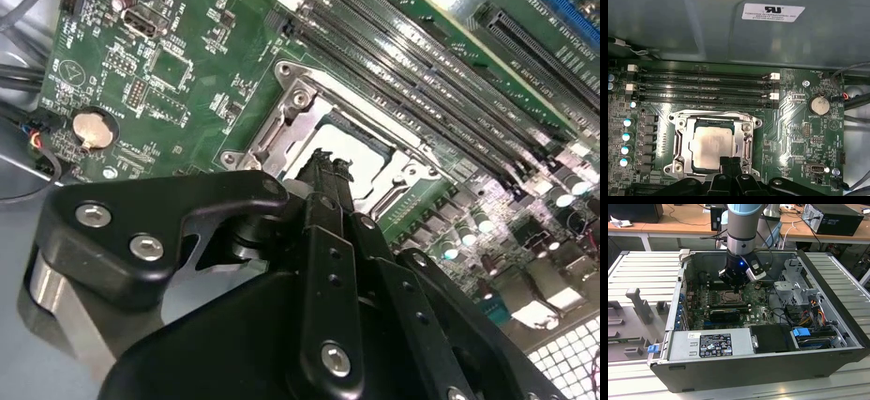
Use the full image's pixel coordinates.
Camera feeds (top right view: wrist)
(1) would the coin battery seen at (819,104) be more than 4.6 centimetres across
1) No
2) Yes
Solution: 1
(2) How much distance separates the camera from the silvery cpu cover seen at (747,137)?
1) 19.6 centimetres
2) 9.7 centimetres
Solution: 1
